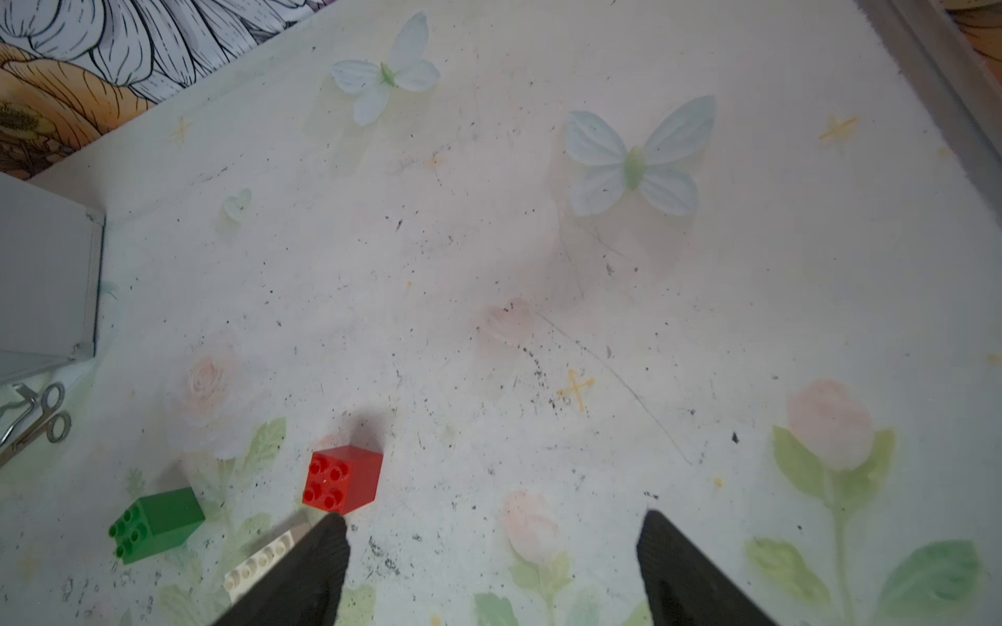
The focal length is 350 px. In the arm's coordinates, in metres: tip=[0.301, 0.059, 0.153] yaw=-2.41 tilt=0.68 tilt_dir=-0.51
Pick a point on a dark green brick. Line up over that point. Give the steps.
Dark green brick: pixel (162, 518)
Where the gripper would land: (550, 448)
Error right in the image: about -0.297 m
Error up in the image: about -0.056 m
Image right, in the arm's axes = (cos(yaw), sin(yaw)) = (cos(-2.41), sin(-2.41)) = (-0.744, -0.668)
Image up, in the arm's axes = (-sin(yaw), cos(yaw)) = (0.668, -0.744)
Move = error right * image right + error up * image up = -0.297 * (-0.744, -0.668) + (-0.056) * (0.668, -0.744) = (0.184, 0.240) m
Goal = tip + move = (0.301, 0.059) + (0.184, 0.240) = (0.485, 0.299) m
Distance to move = sqrt(0.184^2 + 0.240^2) = 0.302 m
Lined up before moving (within 0.02 m)? 0.302 >= 0.02, so no
